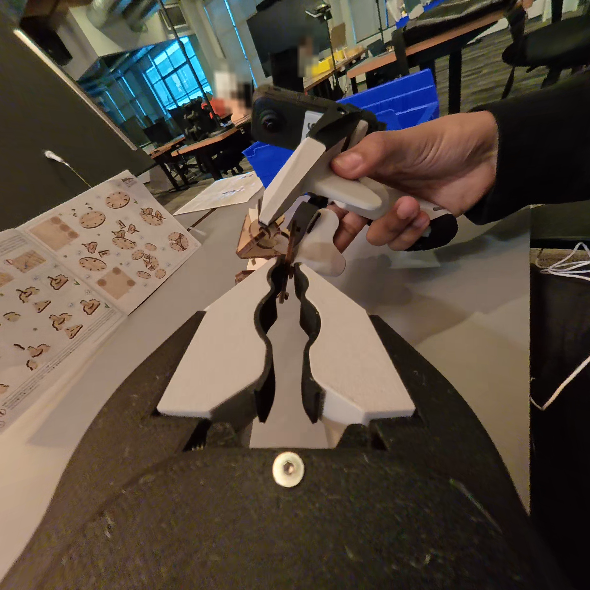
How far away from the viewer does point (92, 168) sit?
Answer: I'd say 41.4 cm.
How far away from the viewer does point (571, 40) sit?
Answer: I'd say 124.2 cm.
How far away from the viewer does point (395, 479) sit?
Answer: I'd say 5.0 cm.
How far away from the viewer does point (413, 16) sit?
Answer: I'd say 143.8 cm.
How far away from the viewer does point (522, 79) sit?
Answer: I'd say 234.1 cm.
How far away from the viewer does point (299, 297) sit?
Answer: I'd say 12.9 cm.
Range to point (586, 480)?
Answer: Maybe 12.5 cm.
